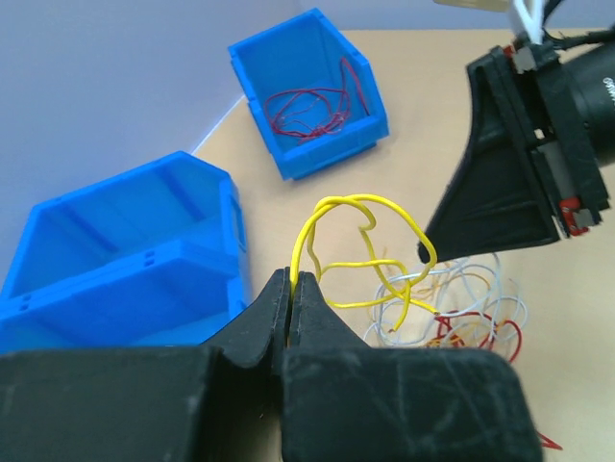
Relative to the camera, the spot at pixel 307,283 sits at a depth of 126 mm.
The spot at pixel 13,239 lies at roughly 448 mm from the camera.
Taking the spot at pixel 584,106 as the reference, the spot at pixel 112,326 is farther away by 242 mm.
